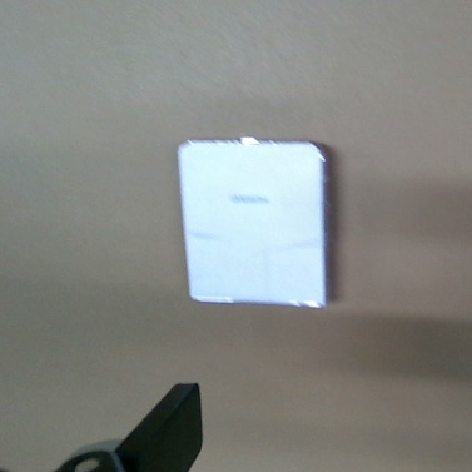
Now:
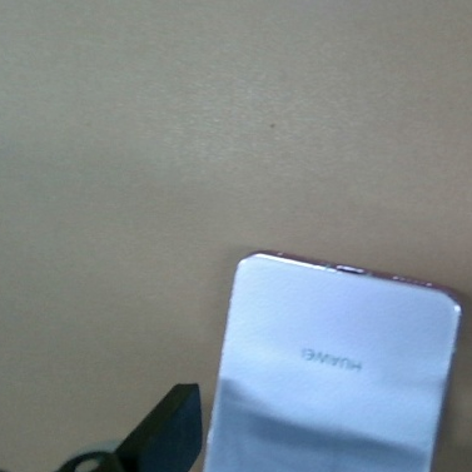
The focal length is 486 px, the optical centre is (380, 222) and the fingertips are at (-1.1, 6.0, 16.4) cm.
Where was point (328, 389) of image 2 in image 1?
[252, 219]
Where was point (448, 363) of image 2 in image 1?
[322, 189]
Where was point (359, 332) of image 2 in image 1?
[263, 179]
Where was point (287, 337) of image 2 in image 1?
[220, 191]
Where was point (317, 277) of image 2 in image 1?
[228, 149]
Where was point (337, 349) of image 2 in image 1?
[252, 192]
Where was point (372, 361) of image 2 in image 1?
[274, 195]
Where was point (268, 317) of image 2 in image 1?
[205, 181]
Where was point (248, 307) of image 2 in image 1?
[191, 176]
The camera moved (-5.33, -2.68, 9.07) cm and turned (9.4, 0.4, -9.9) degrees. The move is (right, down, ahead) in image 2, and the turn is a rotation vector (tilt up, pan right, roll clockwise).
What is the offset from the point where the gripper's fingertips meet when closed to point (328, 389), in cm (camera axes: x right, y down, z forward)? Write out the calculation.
Match in image 1: (252, 219)
Lens distortion: small
Without the rotation = (252, 219) rotated by (-9.4, -0.4, 9.9) degrees = (243, 276)
Shift in y = 276 - 389 = -113 px
Pixels from centre = 276 - 222 = 54 px
Depth = (focal length · move down - pixels from centre · move ahead) / shift = (486 · (-2.68) - 54 · 9.07) / (-113) = (-1302.48 - 489.78) / (-113) = -1792.26 / (-113) = 15.9 cm
Right of the camera = (x - centre x) · depth / focal length = (328 - 380) · 15.9 / 486 = -1.7 cm
Down from the camera = (y - centre y) · depth / focal length = (389 - 222) · 15.9 / 486 = 5.5 cm
From the fingertips = (right, down, depth) - fingertips = (-1.7, 5.5, 15.9) - (-1.1, 6.0, 16.4) = (-0.6, -0.5, -0.5) cm
Between the fingers? yes
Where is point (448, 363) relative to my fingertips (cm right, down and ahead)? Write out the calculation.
Match in image 1: (322, 189)
Lens distortion: small
Without the rotation = (322, 189) rotated by (-9.4, -0.4, 9.9) degrees = (318, 259)
Shift in x = 318 - 448 = -130 px
Pixels from centre = 318 - 380 = -62 px
Depth = (focal length · move right - pixels from centre · move ahead) / shift = (486 · (-5.33) - (-62) · 9.07) / (-130) = (-2590.38 - (-562.34)) / (-130) = -2028.04 / (-130) = 15.6 cm
Right of the camera = (x - centre x) · depth / focal length = (448 - 380) · 15.6 / 486 = 2.2 cm
Down from the camera = (y - centre y) · depth / focal length = (363 - 222) · 15.6 / 486 = 4.5 cm
From the fingertips = (right, down, depth) - fingertips = (2.2, 4.5, 15.6) - (-1.1, 6.0, 16.4) = (3.3, -1.5, -0.8) cm
Between the fingers? maybe
